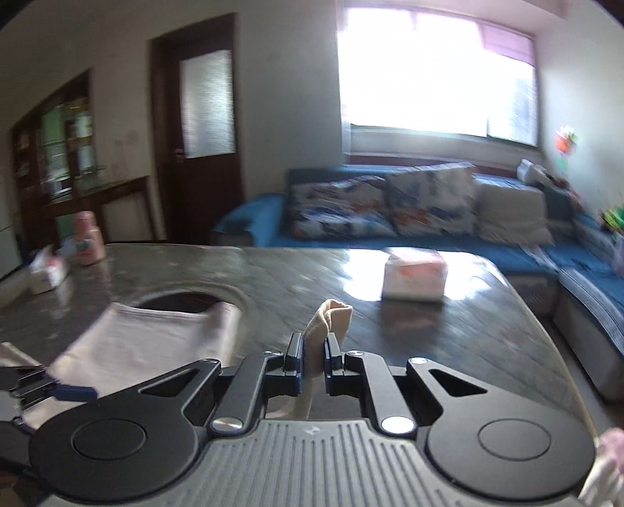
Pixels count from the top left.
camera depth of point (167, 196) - 2.35 m
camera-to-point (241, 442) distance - 0.05 m
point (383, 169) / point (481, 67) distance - 1.78 m
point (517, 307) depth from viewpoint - 0.40 m
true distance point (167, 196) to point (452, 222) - 2.35 m
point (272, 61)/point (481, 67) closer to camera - point (272, 61)
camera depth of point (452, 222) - 1.70 m
